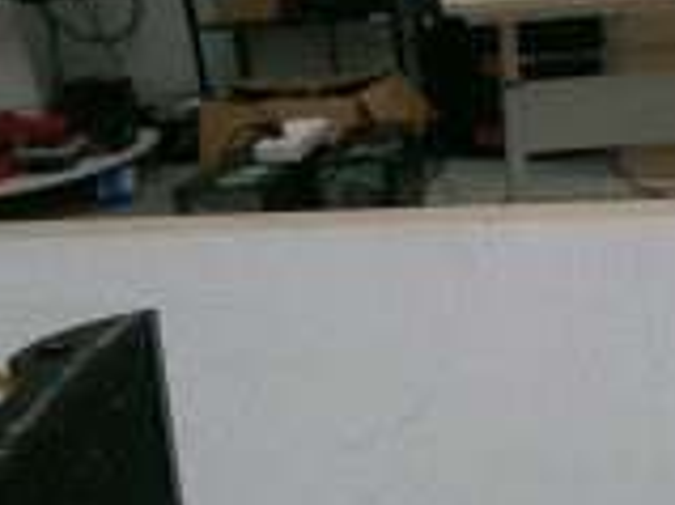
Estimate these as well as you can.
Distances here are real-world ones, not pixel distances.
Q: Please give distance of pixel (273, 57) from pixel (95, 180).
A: Between pixel (273, 57) and pixel (95, 180), the distance is 0.81 m.
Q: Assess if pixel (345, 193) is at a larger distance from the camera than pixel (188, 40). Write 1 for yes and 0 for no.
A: 0
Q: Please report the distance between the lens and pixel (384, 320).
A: The estimated depth of pixel (384, 320) from the camera is 0.38 m.
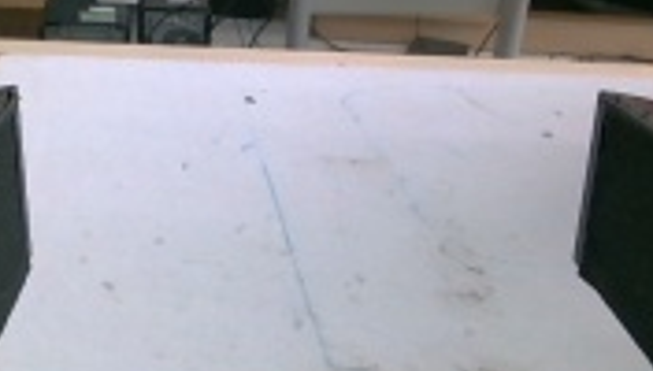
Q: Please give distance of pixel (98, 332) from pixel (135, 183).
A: Between pixel (98, 332) and pixel (135, 183), the distance is 0.10 m.
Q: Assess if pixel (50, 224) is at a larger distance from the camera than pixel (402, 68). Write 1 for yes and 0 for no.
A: 0
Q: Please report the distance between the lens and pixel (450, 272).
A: The estimated depth of pixel (450, 272) from the camera is 0.30 m.
